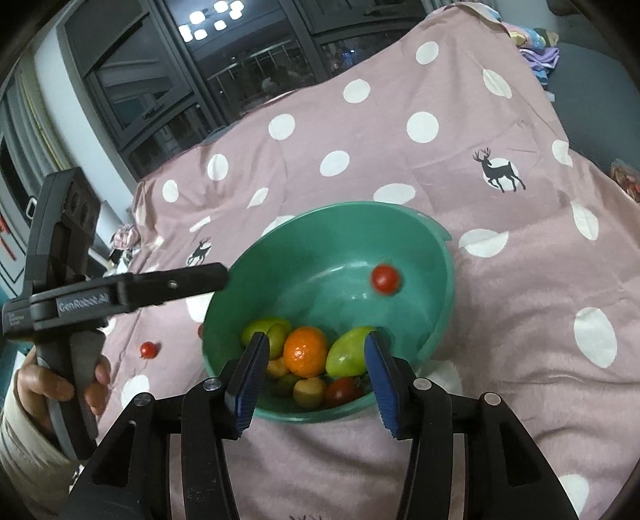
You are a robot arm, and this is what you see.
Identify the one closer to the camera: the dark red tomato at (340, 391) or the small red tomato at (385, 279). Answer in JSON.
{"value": "dark red tomato"}

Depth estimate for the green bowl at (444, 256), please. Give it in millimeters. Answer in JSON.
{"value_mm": 147}

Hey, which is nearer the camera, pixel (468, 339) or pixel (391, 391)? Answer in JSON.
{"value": "pixel (391, 391)"}

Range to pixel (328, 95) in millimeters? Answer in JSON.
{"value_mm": 475}

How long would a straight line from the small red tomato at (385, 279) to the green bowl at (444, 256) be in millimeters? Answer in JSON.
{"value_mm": 85}

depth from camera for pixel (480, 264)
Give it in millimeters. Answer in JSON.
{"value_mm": 219}

